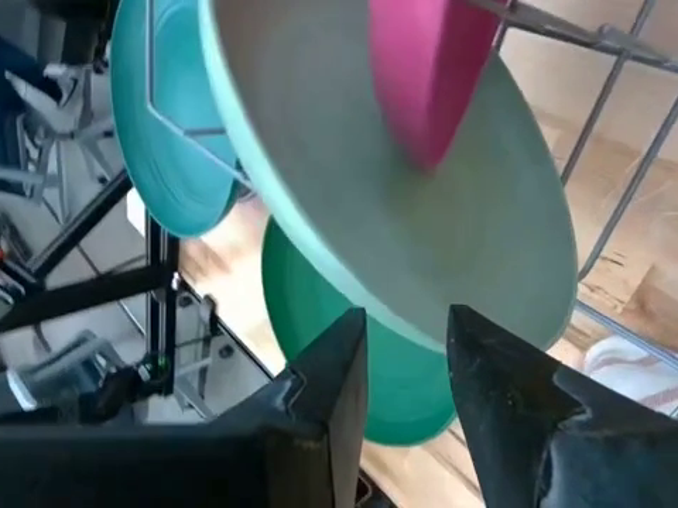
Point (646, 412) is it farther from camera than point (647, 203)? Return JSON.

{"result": false}

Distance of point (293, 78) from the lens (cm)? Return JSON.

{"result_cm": 13.0}

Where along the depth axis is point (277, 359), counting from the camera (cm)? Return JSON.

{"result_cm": 58.1}

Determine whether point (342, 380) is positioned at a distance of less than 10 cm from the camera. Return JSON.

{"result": true}

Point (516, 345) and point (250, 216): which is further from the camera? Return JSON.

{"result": "point (250, 216)"}

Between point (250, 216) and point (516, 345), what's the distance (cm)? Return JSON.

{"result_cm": 49.4}

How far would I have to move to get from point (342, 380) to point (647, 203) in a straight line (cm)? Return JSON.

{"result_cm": 25.6}

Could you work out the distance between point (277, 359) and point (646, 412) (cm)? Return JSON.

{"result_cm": 54.5}

